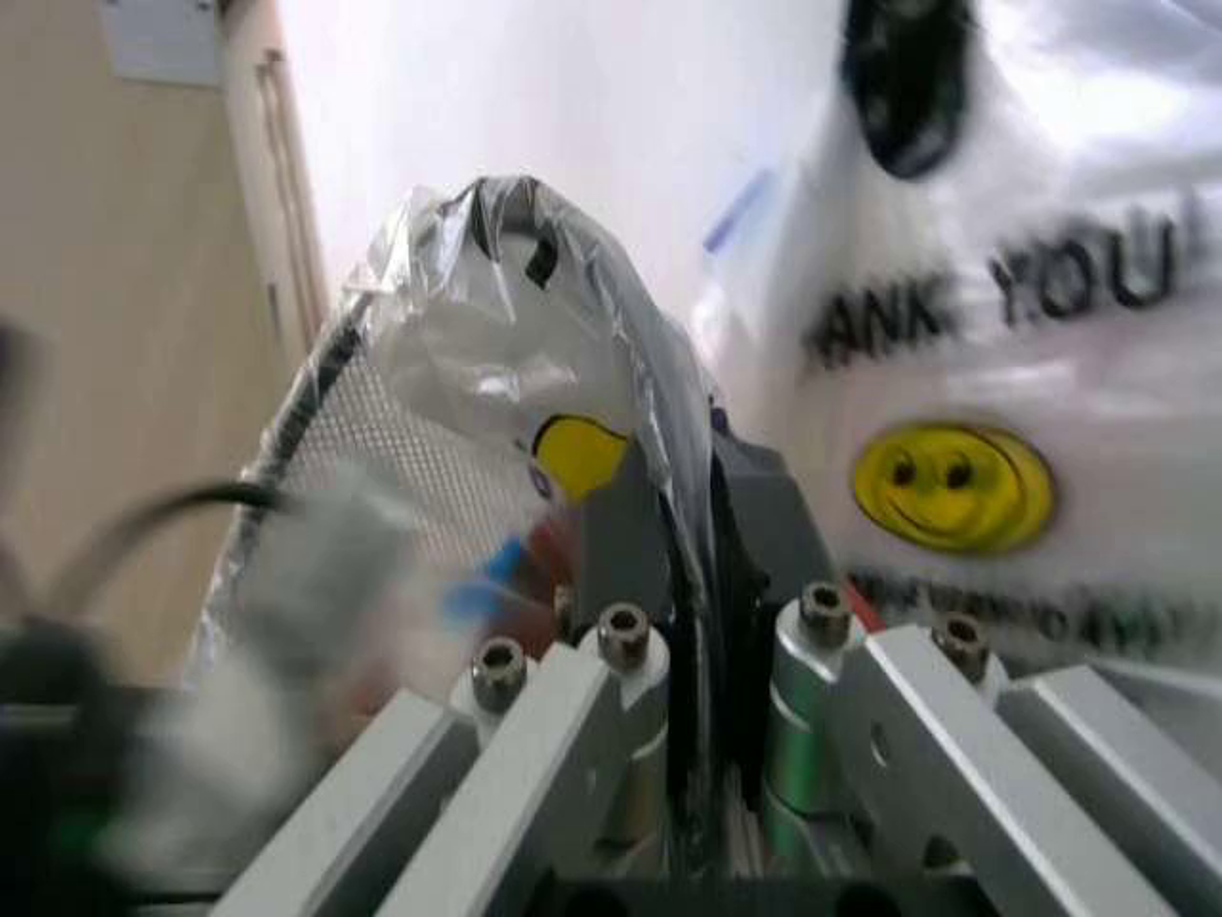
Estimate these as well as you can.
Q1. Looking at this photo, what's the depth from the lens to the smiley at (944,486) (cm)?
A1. 37.6 cm

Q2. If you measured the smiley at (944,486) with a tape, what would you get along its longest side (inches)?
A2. 4.6 in

